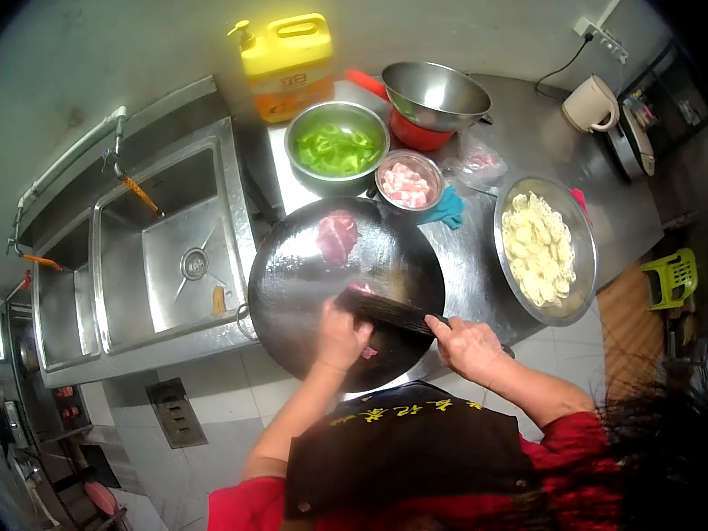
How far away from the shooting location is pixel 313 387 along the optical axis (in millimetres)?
399

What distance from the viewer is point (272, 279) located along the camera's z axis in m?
0.501

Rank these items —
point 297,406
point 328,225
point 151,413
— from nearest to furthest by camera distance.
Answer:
point 297,406
point 328,225
point 151,413

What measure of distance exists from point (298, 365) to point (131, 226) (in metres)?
0.812

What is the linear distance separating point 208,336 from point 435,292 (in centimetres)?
48.0

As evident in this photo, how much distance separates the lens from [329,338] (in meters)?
0.415

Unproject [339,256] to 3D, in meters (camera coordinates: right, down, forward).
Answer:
(-0.027, -0.017, 0.504)

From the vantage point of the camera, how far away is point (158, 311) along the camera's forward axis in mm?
722

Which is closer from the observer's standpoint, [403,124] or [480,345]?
[480,345]

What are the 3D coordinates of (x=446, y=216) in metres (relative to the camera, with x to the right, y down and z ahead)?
(0.207, -0.109, 0.576)

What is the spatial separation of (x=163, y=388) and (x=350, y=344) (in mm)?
1373

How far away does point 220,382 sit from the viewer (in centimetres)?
116.6

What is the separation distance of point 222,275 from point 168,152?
42.6cm

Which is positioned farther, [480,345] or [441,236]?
[441,236]

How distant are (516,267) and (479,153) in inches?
11.36

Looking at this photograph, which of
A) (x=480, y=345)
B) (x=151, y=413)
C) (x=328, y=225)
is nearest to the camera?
(x=480, y=345)

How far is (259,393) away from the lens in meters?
1.196

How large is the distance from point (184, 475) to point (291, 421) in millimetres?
1456

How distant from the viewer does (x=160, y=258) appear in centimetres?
77.0

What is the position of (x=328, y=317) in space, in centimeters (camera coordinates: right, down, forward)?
(-4.0, 8.4, 43.5)

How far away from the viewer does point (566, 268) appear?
0.547 m

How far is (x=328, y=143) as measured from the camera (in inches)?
22.85

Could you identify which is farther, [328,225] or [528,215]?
[528,215]
